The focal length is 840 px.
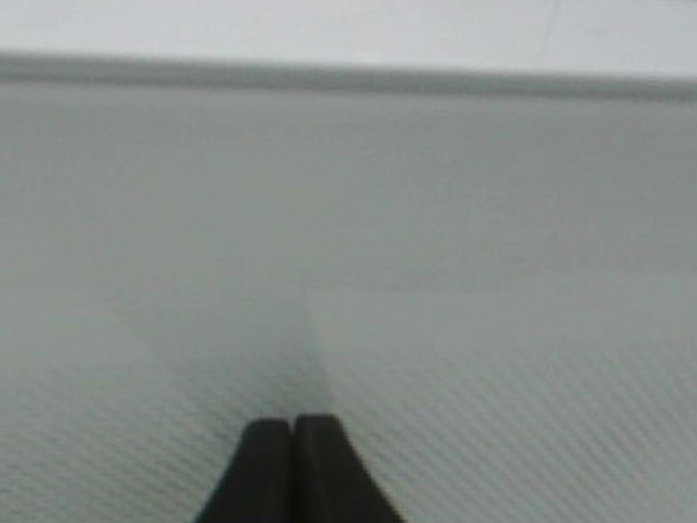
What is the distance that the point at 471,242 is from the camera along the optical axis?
0.388ft

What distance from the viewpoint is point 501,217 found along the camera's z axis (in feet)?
0.385

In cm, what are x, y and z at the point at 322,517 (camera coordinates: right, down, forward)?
(-0.3, 2.7, 8.9)

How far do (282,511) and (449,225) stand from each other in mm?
46

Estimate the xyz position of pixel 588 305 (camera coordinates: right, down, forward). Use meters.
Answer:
(0.036, 0.007, 0.129)

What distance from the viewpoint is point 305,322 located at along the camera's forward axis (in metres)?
0.119

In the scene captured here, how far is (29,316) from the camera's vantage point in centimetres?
10.8

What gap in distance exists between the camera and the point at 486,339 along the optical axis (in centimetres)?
12.7

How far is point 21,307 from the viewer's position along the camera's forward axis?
0.351 feet

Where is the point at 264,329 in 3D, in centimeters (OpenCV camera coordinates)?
(-1.2, 1.0, 11.8)

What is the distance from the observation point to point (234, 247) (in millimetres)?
110

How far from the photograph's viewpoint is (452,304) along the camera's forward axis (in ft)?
0.402

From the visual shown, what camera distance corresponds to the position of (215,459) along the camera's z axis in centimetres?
12.8
